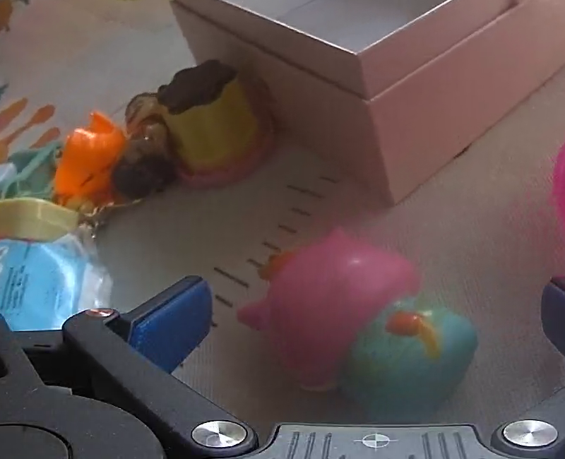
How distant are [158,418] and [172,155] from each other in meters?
0.194

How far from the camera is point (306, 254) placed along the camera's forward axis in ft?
0.529

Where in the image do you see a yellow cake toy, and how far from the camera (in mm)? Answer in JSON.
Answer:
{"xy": [213, 125], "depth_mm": 237}

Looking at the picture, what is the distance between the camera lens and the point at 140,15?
0.453 m

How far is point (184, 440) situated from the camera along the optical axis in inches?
2.66

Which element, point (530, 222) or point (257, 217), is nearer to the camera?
point (530, 222)

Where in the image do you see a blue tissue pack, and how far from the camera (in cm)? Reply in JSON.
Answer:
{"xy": [13, 286], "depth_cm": 18.2}

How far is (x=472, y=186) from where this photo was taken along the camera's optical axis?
201mm

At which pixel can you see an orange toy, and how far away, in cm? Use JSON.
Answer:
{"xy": [90, 153], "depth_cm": 25.0}

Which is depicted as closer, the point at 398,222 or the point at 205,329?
the point at 205,329

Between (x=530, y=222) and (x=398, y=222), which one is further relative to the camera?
(x=398, y=222)

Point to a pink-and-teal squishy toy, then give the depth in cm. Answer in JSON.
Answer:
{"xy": [365, 328], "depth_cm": 14.1}

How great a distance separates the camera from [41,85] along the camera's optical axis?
1.422ft

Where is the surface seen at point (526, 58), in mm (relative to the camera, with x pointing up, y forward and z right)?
(74, 206, 107)

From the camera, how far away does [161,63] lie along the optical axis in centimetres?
37.3

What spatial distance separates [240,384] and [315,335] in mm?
45

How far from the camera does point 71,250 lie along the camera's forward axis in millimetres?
211

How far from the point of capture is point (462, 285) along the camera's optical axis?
0.173 meters

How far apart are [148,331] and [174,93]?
156 millimetres

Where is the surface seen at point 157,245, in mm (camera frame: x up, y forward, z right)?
(-8, 237, -57)

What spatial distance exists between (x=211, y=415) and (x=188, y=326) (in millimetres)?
58
